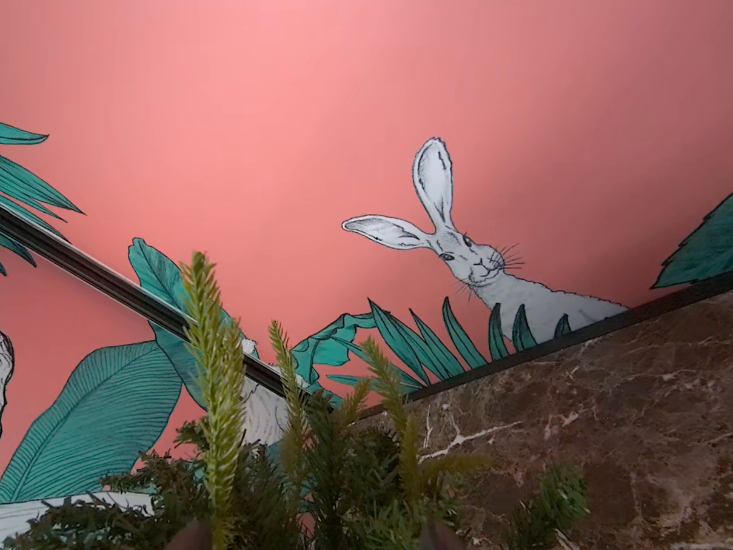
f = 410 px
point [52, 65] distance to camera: 18.8 in
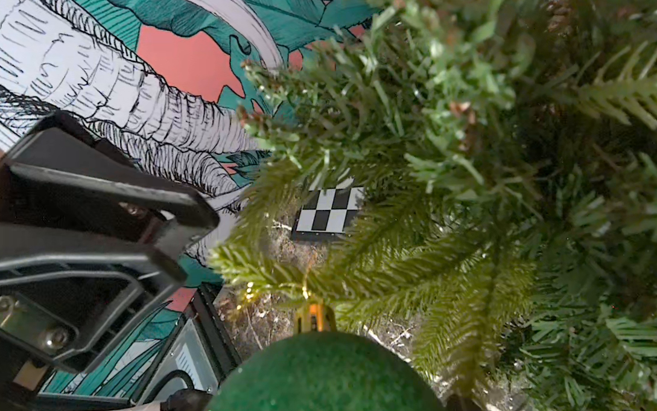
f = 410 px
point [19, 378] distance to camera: 5.6 in
